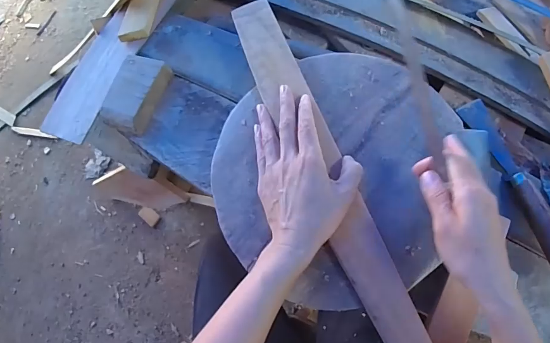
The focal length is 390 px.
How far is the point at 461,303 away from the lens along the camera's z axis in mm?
367

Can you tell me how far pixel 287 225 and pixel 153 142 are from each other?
0.806 ft

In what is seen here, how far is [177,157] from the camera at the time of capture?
0.49 metres

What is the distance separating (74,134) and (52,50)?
1.36 meters

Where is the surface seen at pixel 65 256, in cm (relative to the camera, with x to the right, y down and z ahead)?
(-73.6, 27.1, 118.5)

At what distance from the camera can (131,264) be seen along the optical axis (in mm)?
1144

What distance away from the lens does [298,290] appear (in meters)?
0.39

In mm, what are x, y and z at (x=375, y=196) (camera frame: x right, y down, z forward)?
(107, 27, 406)

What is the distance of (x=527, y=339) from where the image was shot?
0.25 m

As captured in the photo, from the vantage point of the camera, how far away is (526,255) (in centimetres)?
38.6

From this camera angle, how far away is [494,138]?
0.43 metres

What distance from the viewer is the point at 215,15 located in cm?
58.8

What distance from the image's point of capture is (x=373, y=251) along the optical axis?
1.166 feet

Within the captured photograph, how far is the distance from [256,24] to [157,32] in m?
0.17

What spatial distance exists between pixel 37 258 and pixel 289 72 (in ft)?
4.05

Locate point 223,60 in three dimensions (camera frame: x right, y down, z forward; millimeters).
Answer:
(-73, -152, 517)
